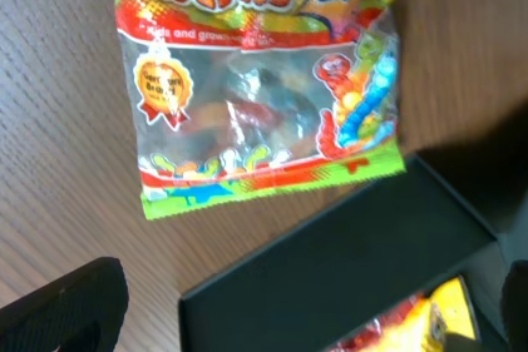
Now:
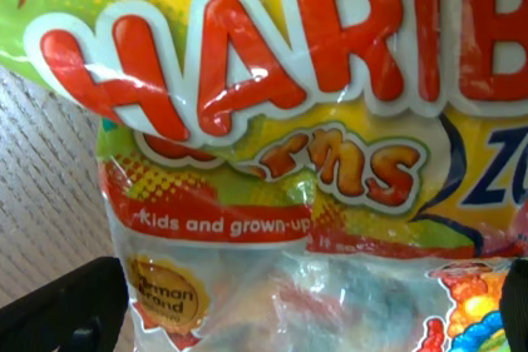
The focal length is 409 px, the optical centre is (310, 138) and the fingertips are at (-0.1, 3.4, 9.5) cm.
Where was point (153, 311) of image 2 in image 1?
[156, 99]
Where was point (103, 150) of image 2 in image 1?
out of view
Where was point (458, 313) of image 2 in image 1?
[340, 107]
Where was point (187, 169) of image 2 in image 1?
[171, 3]
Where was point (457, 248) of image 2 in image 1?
[319, 32]
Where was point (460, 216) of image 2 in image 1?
[316, 9]
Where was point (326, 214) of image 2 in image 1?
[250, 21]
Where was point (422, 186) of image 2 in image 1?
out of view
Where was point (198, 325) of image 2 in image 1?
[185, 103]
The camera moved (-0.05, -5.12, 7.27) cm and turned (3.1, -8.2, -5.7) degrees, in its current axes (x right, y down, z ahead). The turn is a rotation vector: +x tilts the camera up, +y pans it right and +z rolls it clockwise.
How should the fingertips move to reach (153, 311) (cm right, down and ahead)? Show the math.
Match in image 1: (156, 99)
Lens distortion: small
Corrected for the turn = (156, 99) rotated by (-3.1, 8.2, 5.7) degrees = (224, 111)
Shift in y = 111 - 311 = -200 px
Pixels from centre = 111 - 138 = -27 px
Depth = (focal length * move down - pixels from centre * move ahead) / shift = (409 * (-5.12) - (-27) * 7.27) / (-200) = (-2094.08 - (-196.29)) / (-200) = -1897.79 / (-200) = 9.5 cm
Right of the camera = (x - centre x) * depth / focal length = (153 - 310) * 9.5 / 409 = -3.6 cm
Down from the camera = (y - centre y) * depth / focal length = (311 - 138) * 9.5 / 409 = 4.0 cm
Offset = (right, down, depth) - fingertips = (-3.6, 4.0, 9.5) - (-0.1, 3.4, 9.5) = (-3.5, 0.6, 0.0) cm
Between the fingers? maybe
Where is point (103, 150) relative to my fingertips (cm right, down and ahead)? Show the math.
Match in image 1: out of view, so can't triangulate
Depth ≈ 7.9 cm
Right of the camera = (x - centre x) * depth / focal length = (103 - 310) * 7.9 / 409 = -4.0 cm
Down from the camera = (y - centre y) * depth / focal length = (150 - 138) * 7.9 / 409 = 0.2 cm
Offset = (right, down, depth) - fingertips = (-4.0, 0.2, 7.9) - (-0.1, 3.4, 9.5) = (-3.9, -3.2, -1.6) cm
Between the fingers? no
